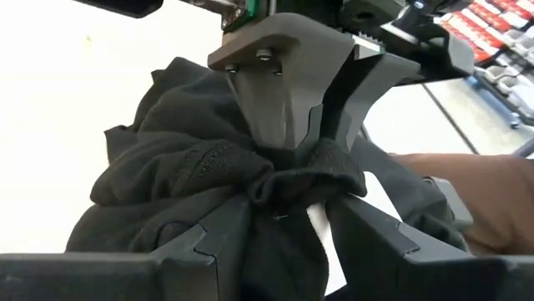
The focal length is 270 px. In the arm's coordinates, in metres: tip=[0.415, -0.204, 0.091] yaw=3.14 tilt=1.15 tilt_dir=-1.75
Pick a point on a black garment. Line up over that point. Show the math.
Black garment: at (192, 184)
Going straight down, the gripper lands at: (294, 200)
Gap right in the picture ≈ -0.040 m
Gap up in the picture ≈ 0.001 m
Picture right, in the arm's axes = (cos(yaw), sin(yaw)) = (cos(3.14), sin(3.14)) = (-1.000, 0.002)
Picture up, in the arm's axes = (-sin(yaw), cos(yaw)) = (-0.002, -1.000)
Move = gap right · picture right + gap up · picture up = -0.040 · (-1.000, 0.002) + 0.001 · (-0.002, -1.000) = (0.040, -0.001) m
Goal = tip + move = (0.415, -0.204) + (0.040, -0.001) = (0.455, -0.205) m
Distance to move = √(0.040² + (-0.001)²) = 0.040 m
Lined up already (within 0.02 m)? 0.040 ≥ 0.02, so no
